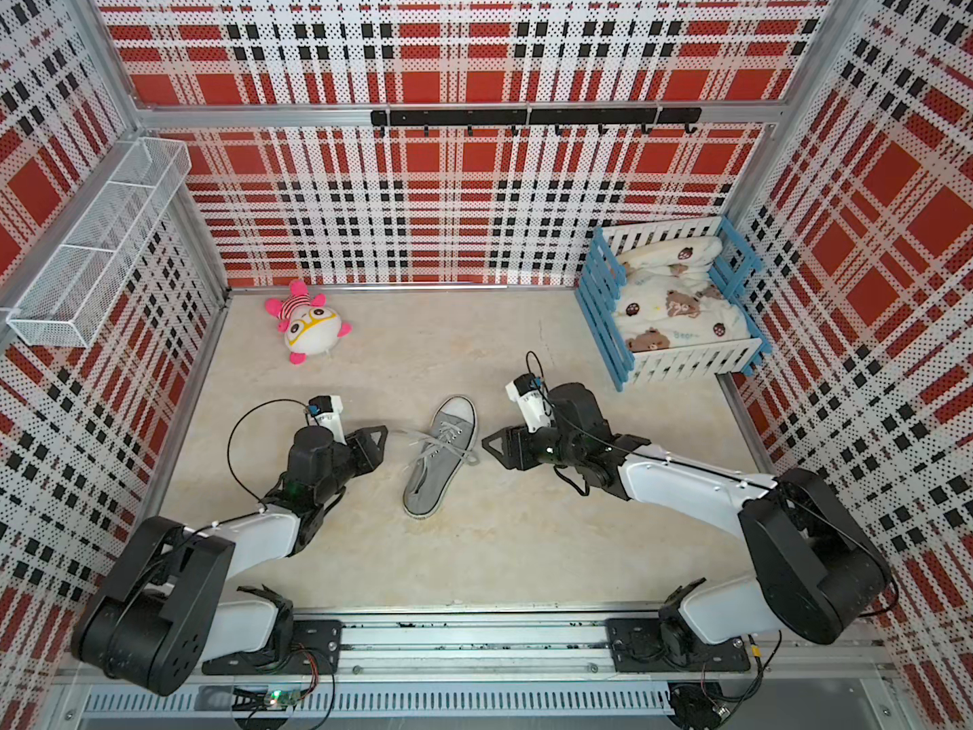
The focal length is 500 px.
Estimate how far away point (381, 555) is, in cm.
84.2
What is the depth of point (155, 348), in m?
1.009
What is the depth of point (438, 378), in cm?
107.6
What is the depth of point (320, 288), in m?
1.294
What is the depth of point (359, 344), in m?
1.135
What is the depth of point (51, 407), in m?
0.731
